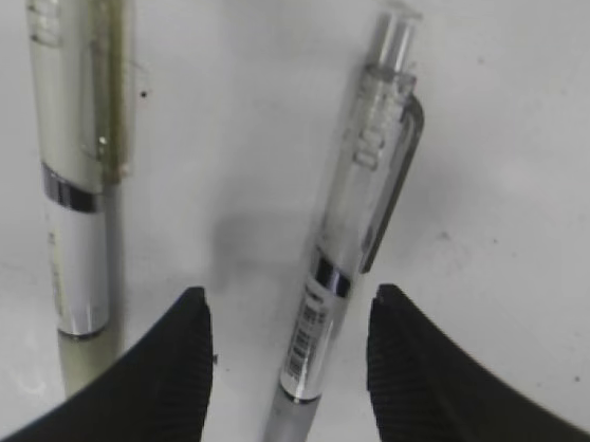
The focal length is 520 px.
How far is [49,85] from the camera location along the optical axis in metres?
0.096

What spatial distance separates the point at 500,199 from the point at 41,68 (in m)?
0.102

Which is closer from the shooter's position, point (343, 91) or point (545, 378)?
point (343, 91)

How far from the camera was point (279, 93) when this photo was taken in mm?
107

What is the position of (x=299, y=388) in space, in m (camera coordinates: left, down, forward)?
(-0.001, 0.043, 0.136)

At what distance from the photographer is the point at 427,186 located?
0.394ft

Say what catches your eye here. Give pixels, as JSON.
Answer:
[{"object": "clear pen", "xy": [349, 256]}]

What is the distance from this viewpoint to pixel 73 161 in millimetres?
102

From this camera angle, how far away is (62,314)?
0.391ft

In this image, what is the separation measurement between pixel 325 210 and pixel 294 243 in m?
0.011

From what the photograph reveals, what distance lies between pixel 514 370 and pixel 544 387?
0.040ft

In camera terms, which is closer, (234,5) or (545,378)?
(234,5)

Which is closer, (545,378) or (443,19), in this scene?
(443,19)

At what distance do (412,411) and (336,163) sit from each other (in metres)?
0.053

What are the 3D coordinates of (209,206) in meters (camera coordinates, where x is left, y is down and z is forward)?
(0.019, -0.003, 0.119)

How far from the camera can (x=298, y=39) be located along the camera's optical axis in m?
0.102

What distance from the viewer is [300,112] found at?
0.359 feet

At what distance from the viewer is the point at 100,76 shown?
0.318 feet
